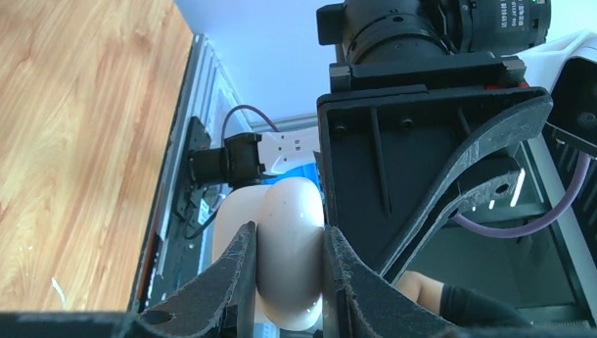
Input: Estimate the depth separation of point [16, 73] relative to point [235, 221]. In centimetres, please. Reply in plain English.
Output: Roughly 24.5 cm.
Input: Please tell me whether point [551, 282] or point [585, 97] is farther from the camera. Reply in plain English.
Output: That's point [551, 282].
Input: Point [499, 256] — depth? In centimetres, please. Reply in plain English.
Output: It's roughly 437.7 cm from the lens.
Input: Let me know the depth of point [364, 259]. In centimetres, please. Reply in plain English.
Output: Roughly 15.6 cm from the viewpoint.
